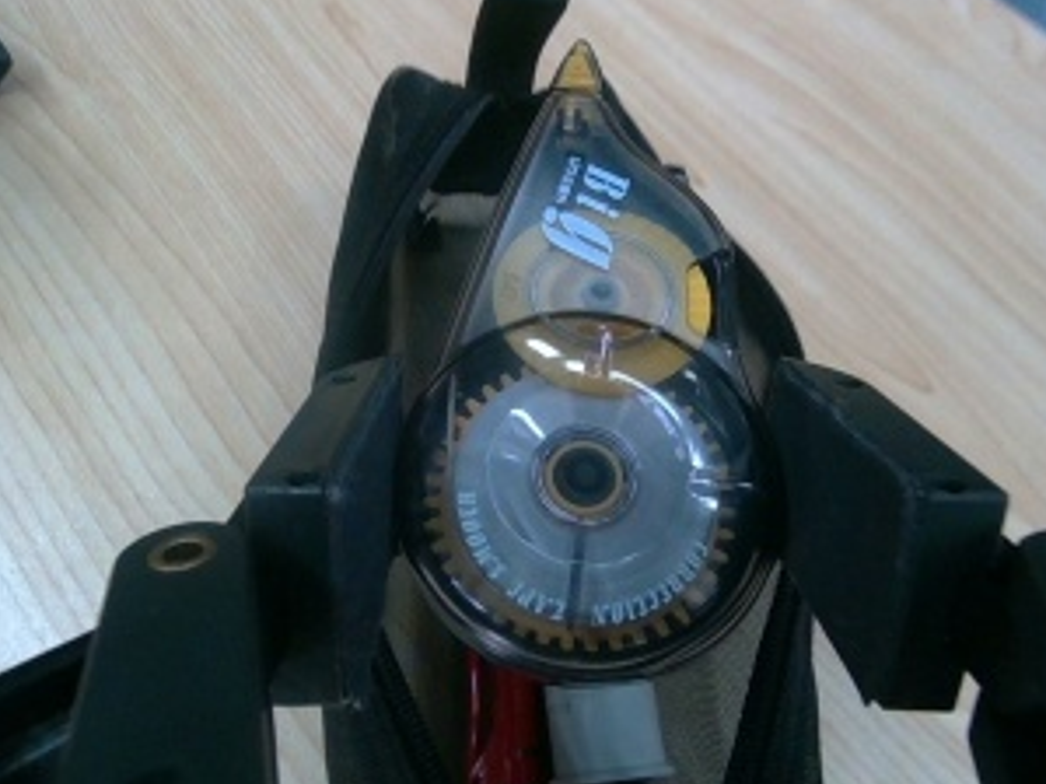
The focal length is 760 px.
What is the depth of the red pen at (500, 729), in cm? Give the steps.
Physical span ≈ 1.6 cm
Edge pixels: (470, 729), (543, 729)
Apparent span = 543 - 470 = 73 px
Depth = focal length × physical span / apparent span = 760 × 1.6 / 73 = 16.7 cm
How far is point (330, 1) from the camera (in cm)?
28.0
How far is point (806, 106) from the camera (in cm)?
28.3
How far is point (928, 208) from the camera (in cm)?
26.6
